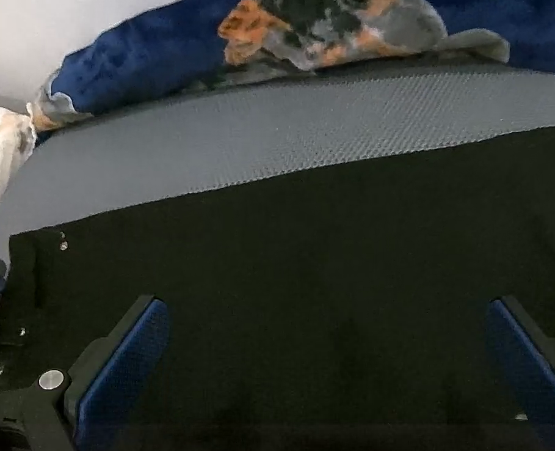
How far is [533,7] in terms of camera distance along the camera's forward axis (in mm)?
231

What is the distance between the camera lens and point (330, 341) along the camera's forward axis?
20.8 cm

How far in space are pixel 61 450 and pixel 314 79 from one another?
374mm

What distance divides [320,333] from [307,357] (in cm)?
1.6

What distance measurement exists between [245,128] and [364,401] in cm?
26.3

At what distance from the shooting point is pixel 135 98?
43.5 centimetres

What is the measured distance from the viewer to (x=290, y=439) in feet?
0.579

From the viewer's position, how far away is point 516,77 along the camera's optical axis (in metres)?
0.278

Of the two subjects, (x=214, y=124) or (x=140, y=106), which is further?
(x=140, y=106)

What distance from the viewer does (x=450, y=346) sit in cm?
18.3

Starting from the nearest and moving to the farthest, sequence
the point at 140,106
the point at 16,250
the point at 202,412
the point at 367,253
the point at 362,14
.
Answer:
the point at 202,412
the point at 367,253
the point at 362,14
the point at 16,250
the point at 140,106

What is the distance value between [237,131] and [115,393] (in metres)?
0.300

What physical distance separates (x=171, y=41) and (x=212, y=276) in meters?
0.262

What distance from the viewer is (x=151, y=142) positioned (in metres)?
0.394

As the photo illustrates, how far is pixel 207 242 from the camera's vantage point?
282mm

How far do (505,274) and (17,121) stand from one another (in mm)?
682

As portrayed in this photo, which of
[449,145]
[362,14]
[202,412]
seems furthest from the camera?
[362,14]

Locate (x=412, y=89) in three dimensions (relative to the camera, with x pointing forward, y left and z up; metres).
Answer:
(0.310, -0.121, 0.123)

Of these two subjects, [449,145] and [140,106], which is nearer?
[449,145]

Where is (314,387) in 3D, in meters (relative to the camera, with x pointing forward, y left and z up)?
(0.195, -0.018, -0.090)

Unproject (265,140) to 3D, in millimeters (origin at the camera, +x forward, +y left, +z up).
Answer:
(331, 12, 75)

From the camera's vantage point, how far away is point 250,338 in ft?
0.735
